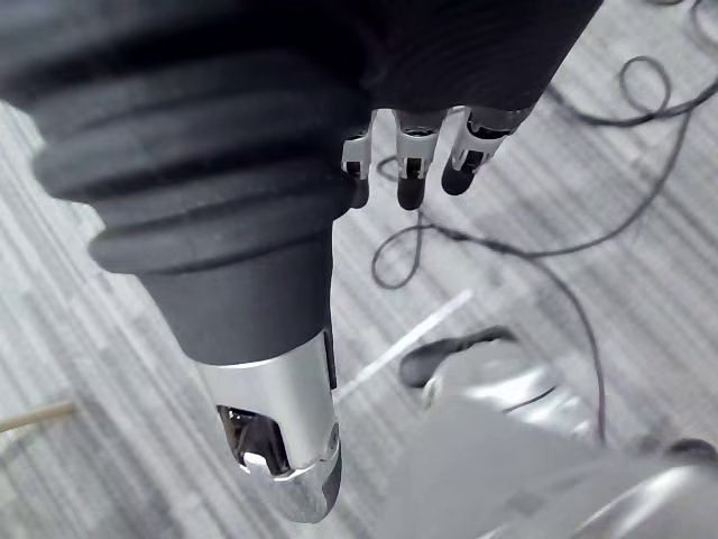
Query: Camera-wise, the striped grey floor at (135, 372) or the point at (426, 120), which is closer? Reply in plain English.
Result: Comparing how far the striped grey floor at (135, 372) and the point at (426, 120) are from the camera, the nearer is the point at (426, 120).
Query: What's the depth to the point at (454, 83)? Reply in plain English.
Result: The range from the camera to the point at (454, 83) is 6.9 centimetres.
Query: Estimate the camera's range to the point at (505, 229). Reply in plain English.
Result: The point at (505, 229) has a depth from the camera of 56.1 centimetres.
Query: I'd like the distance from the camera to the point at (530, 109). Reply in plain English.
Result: The depth of the point at (530, 109) is 9.9 centimetres.
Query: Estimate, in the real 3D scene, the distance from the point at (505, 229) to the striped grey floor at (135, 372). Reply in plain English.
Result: The actual distance between the point at (505, 229) and the striped grey floor at (135, 372) is close to 76.9 centimetres.
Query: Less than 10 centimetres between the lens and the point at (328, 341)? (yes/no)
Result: yes
